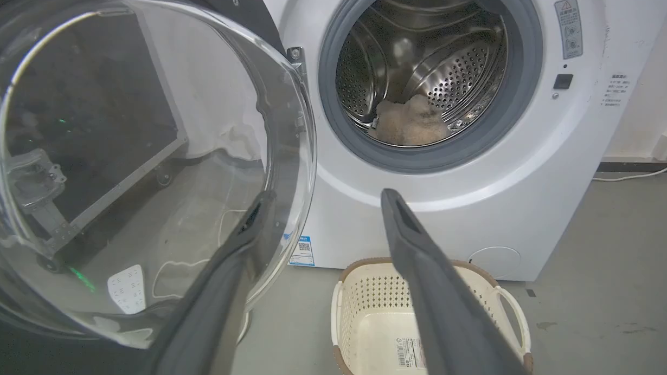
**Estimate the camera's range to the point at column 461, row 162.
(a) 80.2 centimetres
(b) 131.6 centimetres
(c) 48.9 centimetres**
c

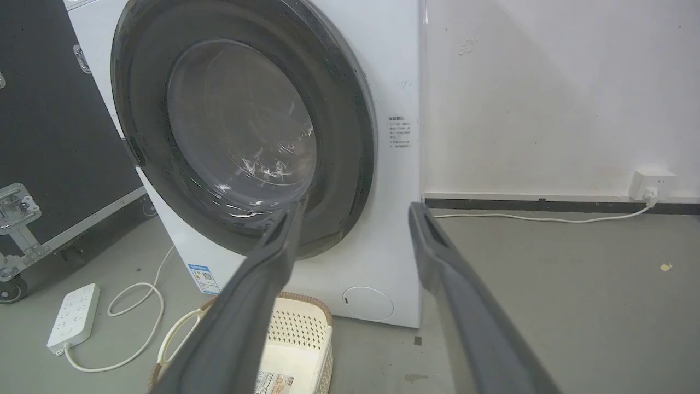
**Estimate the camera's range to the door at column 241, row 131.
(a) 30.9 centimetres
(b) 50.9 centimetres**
b

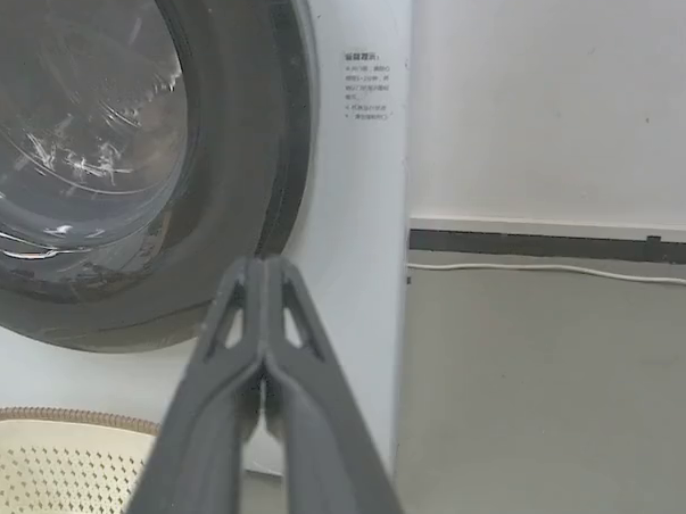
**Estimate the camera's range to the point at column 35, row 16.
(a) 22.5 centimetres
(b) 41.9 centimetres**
b

